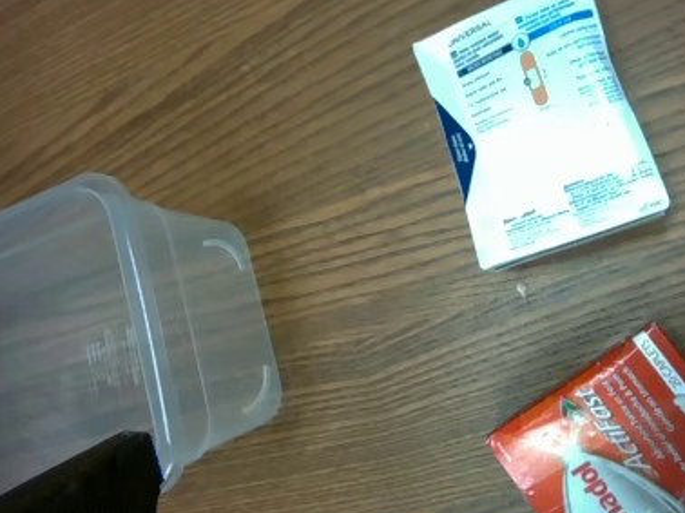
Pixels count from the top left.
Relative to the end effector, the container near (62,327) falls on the left.
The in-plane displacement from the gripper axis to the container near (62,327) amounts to 9.2 in to the left and 5.0 in down.
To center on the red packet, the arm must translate right.
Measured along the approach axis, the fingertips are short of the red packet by 4.3 in.
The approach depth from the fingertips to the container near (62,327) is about 9.5 in.
